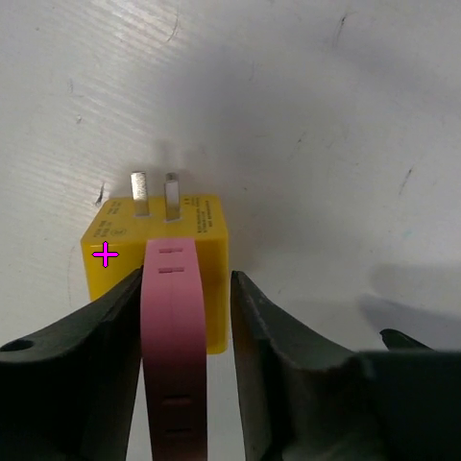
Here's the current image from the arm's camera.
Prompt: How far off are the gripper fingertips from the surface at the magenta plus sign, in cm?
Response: 3

